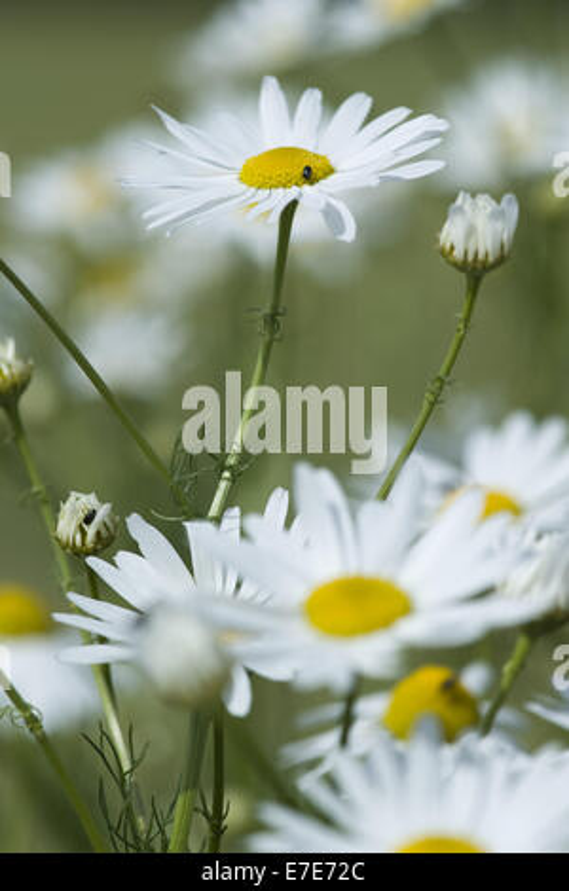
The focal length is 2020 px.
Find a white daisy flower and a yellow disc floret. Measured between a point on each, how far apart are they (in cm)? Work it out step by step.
White daisy flower: pixel (368, 581), depth ≈ 26.4 cm
Yellow disc floret: pixel (355, 605), depth ≈ 25.8 cm
Offset across the image ≈ 0.3 cm
Depth offset = 26.4 − 25.8 = 0.6 cm
Total distance = √(offset across the image² + depth offset²) = √(0.3² + 0.6²) = 0.7 cm
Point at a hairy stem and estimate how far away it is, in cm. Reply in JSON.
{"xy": [435, 385], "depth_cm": 30.3}
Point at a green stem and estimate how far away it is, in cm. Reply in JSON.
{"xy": [262, 364], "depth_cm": 30.4}
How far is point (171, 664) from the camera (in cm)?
24.0
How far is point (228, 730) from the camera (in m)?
0.27
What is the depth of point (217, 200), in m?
0.32
